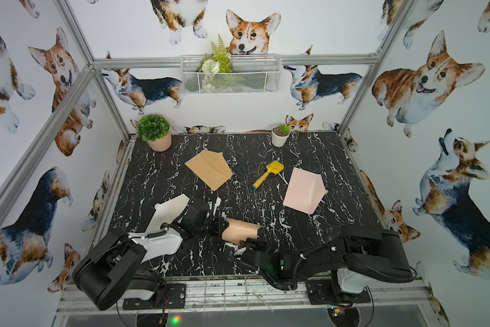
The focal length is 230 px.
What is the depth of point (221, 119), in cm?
123.0
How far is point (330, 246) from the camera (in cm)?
51.2
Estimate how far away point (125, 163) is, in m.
1.148
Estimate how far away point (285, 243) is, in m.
0.868
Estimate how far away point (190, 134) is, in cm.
126.6
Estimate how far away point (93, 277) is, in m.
0.434
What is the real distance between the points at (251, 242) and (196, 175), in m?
0.436
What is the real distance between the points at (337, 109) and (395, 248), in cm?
85.5
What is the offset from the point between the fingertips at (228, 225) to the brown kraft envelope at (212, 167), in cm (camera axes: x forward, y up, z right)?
21.4, 21.2, -7.7
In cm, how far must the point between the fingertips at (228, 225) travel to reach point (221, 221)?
10.3
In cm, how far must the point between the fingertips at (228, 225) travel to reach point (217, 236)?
11.0
